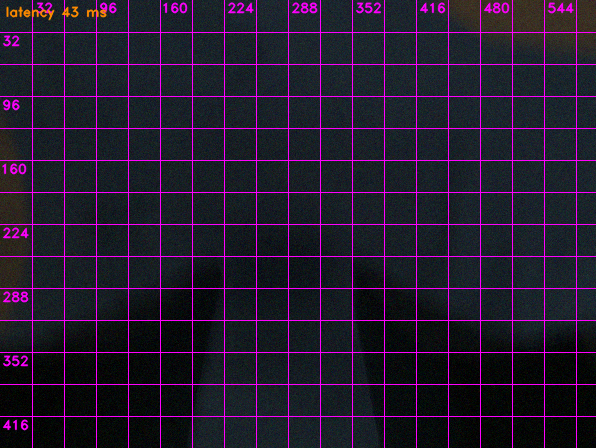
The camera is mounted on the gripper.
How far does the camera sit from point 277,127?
16.7 cm.
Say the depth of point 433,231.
17.6 cm.
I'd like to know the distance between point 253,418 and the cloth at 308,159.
13.5 cm.
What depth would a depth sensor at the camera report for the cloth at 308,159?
17.0 cm.
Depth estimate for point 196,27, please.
15.9 cm.
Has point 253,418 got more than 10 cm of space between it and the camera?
Yes.
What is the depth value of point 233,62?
16.2 cm.
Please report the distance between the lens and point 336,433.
19.0 cm.
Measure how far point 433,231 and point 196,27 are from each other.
14.3 cm.
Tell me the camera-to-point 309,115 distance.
16.7 cm.
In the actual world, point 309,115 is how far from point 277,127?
1.6 cm.
